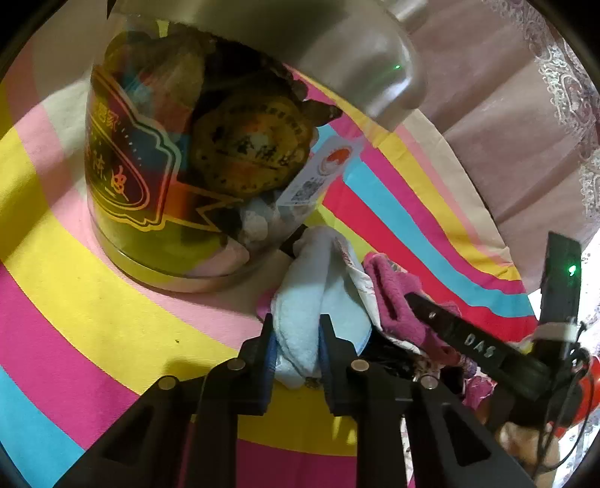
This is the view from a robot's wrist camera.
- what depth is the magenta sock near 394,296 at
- I'd say 15.8 centimetres.
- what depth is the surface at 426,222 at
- I'd say 36.4 centimetres.
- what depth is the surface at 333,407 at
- I'd say 6.2 centimetres.
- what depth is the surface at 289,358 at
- I'd say 10.2 centimetres.
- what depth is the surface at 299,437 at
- I'd say 9.8 centimetres.
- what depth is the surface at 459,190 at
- I'd say 35.5 centimetres.
